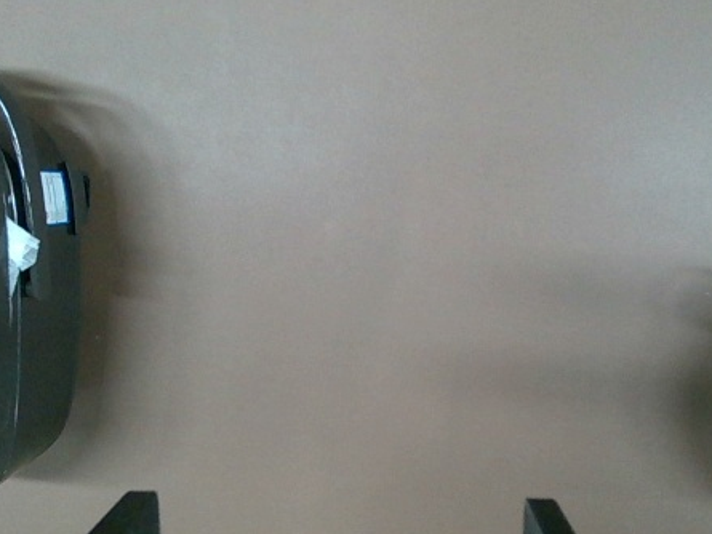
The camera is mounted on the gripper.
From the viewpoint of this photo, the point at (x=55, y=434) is 24.0 in away.
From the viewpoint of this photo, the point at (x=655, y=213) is 23.3 in away.
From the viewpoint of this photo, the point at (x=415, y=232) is 24.0 in away.
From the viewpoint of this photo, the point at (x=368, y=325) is 24.5 in away.
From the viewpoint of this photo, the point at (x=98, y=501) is 26.2 in away.
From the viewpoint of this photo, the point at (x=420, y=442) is 24.9 in away.
